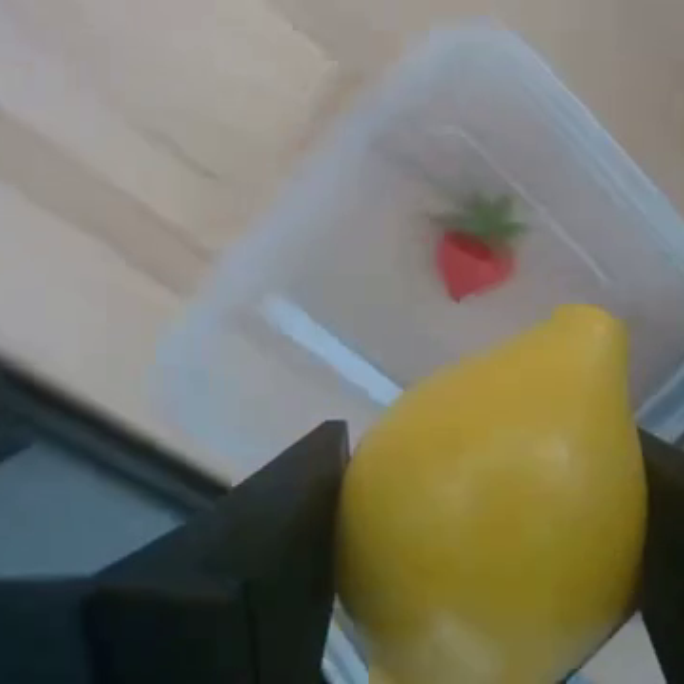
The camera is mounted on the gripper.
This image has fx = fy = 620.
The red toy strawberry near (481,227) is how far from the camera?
27.0 cm.
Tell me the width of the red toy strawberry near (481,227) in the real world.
4.0 cm.
